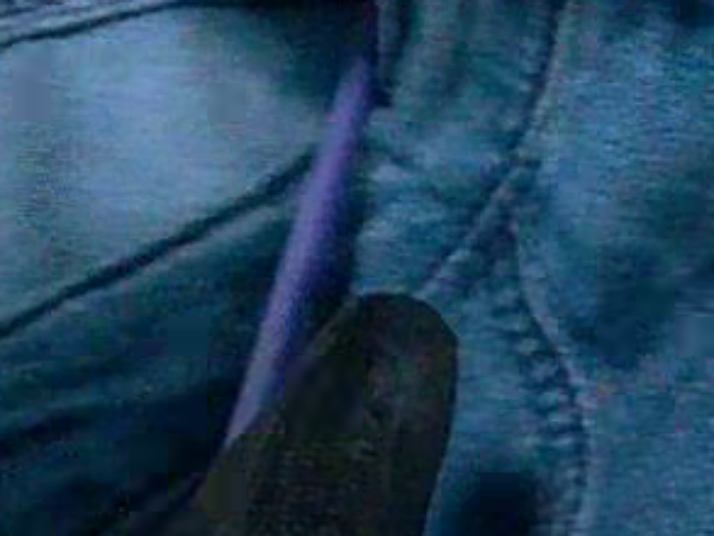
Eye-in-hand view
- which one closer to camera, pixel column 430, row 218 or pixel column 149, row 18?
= pixel column 430, row 218
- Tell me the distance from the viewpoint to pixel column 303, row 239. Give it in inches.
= 5.4
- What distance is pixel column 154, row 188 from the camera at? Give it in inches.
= 6.1
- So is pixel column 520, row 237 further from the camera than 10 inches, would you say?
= No
